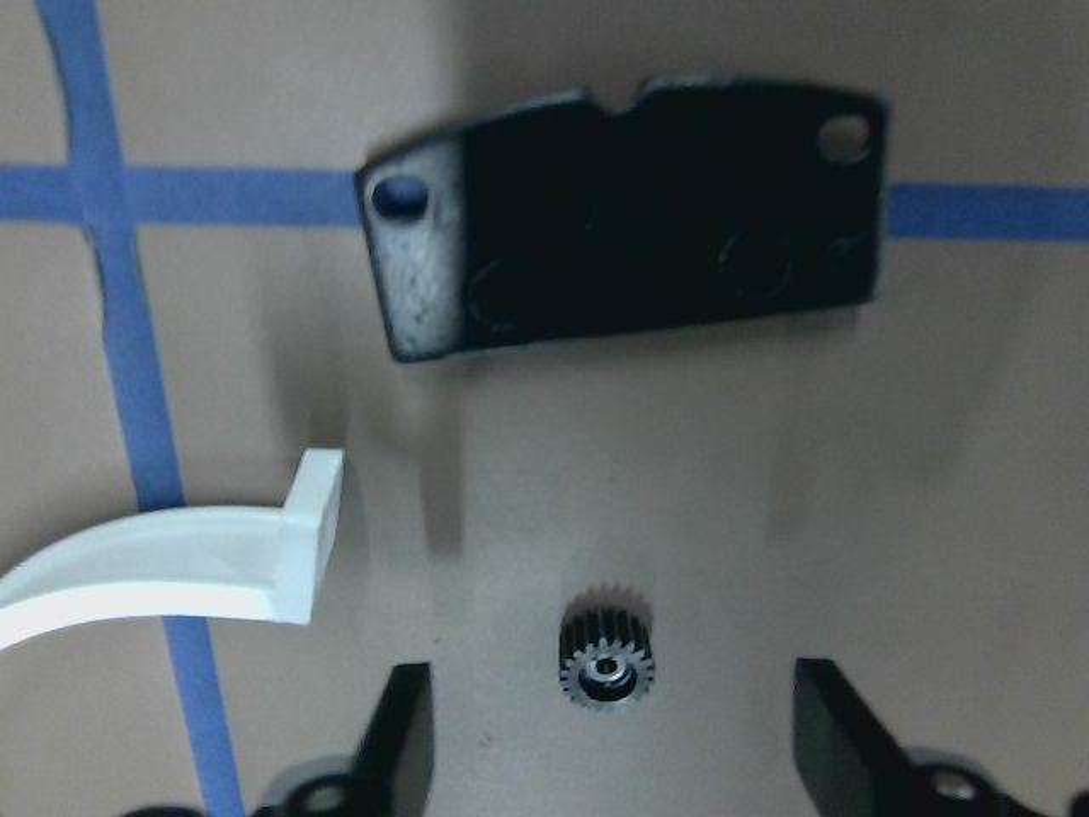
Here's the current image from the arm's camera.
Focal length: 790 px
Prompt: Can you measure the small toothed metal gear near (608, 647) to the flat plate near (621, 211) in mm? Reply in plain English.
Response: Straight-line distance, the small toothed metal gear near (608, 647) to the flat plate near (621, 211): 95 mm.

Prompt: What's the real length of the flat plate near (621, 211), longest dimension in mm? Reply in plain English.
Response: A ruler laid along the flat plate near (621, 211) would read about 88 mm.

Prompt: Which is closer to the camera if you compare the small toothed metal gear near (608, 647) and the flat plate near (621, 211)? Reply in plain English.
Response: Out of the small toothed metal gear near (608, 647) and the flat plate near (621, 211), closest to the camera is the flat plate.

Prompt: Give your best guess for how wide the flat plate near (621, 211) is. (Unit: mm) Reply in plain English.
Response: The flat plate near (621, 211) is approximately 37 mm in width.

